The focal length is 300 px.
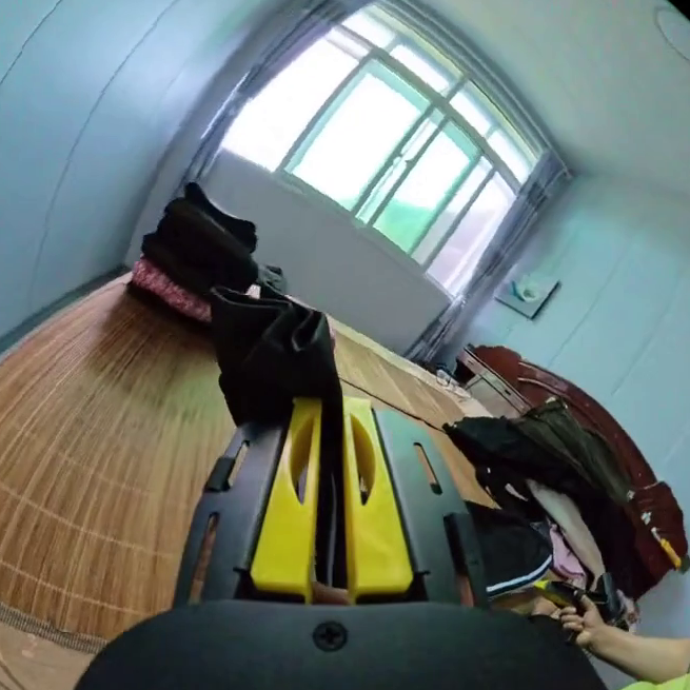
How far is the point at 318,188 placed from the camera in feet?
8.736

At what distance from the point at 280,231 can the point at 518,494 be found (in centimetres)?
263.1

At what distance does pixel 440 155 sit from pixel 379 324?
199.3 centimetres

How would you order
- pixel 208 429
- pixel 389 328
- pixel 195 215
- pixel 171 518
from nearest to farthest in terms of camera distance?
1. pixel 171 518
2. pixel 208 429
3. pixel 195 215
4. pixel 389 328

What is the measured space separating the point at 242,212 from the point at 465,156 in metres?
2.441

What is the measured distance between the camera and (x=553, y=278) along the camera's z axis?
273.3 cm

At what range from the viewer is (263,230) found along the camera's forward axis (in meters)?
2.529

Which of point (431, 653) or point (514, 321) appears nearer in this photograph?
point (431, 653)

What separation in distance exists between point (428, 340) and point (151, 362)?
10.314ft

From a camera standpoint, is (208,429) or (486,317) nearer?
(208,429)

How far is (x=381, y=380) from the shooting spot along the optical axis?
1.425 meters

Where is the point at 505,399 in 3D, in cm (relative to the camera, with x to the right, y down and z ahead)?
(141.0, 42.7, 237.2)

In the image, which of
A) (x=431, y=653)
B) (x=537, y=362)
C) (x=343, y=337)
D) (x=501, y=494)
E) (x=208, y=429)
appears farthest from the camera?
(x=537, y=362)

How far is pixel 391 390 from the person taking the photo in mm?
1367

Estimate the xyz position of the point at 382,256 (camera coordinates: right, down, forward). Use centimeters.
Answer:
(37.9, -89.0, 294.7)

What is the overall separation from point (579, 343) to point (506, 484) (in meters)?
1.919

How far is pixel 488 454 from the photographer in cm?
120.6

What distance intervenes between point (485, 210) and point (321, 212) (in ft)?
6.464

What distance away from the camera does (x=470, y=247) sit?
3.319m

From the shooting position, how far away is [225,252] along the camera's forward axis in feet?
2.339

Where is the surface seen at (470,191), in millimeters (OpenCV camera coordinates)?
(1414, -1796, 3065)

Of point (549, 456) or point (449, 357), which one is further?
point (449, 357)

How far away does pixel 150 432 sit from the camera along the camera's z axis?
1.251 ft
